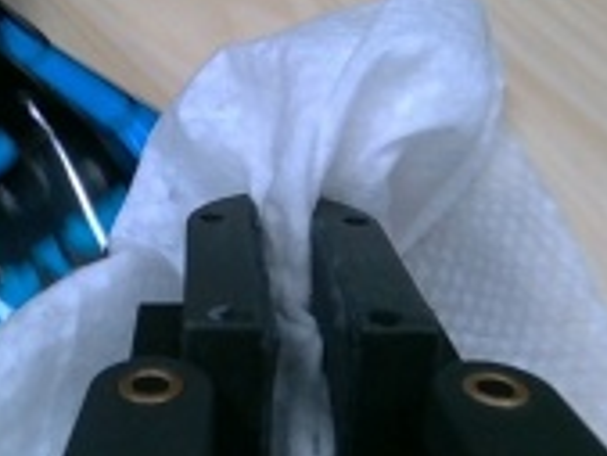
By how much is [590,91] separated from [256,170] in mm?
100

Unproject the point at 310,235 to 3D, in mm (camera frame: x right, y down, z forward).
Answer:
(0, 1, 94)

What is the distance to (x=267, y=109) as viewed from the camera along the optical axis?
0.336 ft

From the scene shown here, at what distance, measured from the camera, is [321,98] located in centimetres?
10.3

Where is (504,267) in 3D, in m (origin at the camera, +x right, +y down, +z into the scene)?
(0.029, 0.006, 0.121)

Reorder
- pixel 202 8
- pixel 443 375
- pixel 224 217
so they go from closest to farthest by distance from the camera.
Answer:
pixel 443 375 < pixel 224 217 < pixel 202 8

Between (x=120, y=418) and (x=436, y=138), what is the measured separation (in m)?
0.063

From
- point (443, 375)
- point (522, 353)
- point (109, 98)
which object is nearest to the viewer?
point (443, 375)

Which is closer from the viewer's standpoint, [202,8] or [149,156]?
[149,156]

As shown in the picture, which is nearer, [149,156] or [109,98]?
[149,156]

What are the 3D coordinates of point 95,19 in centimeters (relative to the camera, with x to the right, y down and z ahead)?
(-4.8, -4.8, 17.5)

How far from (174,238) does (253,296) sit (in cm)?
2.8

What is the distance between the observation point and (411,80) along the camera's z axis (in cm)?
10.9

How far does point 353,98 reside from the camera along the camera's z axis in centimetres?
10.4

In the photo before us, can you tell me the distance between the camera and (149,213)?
10.5cm

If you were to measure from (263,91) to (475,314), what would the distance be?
44 mm

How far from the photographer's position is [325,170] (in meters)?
0.099

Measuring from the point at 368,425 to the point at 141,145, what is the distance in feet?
0.218

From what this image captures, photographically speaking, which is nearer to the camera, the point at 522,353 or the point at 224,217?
the point at 224,217

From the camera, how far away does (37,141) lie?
12.4 centimetres

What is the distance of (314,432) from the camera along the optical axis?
8.1cm

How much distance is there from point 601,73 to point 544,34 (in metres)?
0.015

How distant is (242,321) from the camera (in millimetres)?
71
